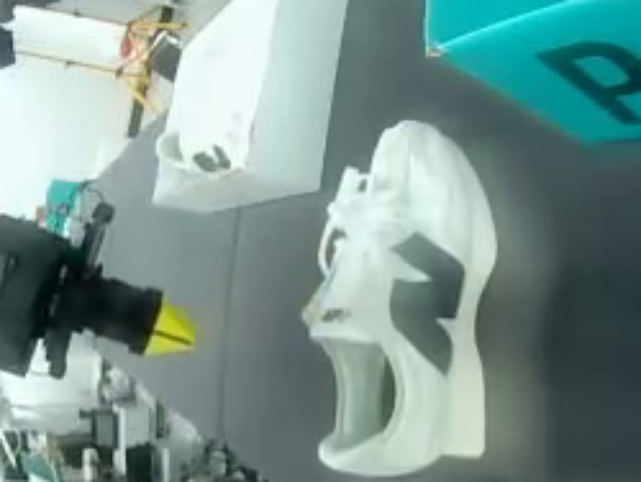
Depth comparison between the shoe and the white shoebox: which is farther?
[A] the white shoebox [B] the shoe

A

how long is the shoe
[A] 0.787 m [B] 0.167 m [C] 0.469 m [D] 0.280 m

D

Please determine how far apart the white shoebox @ (x=275, y=101) and the shoe @ (x=406, y=247) are.
[A] 0.154 m [B] 0.284 m

B

